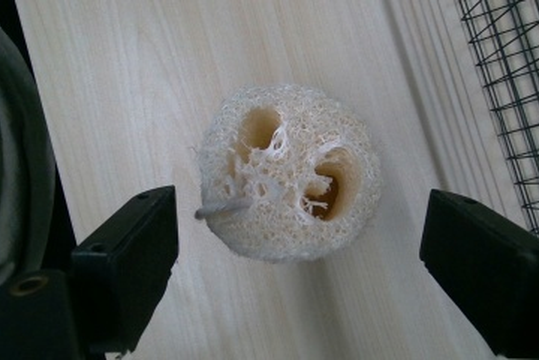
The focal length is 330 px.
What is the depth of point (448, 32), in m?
0.178
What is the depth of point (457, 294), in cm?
8.3
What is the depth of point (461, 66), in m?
0.177
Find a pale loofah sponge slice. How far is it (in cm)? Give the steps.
Pixel: (288, 161)
Opposite edges: (200, 171), (379, 176)
Size in the image = √((379 − 200)² + (176 − 171)²) = 179 px
Real size ≈ 5.6 cm
Depth = focal length × real size ÷ size in the image = 330 × 5.6 ÷ 179 = 10.3 cm
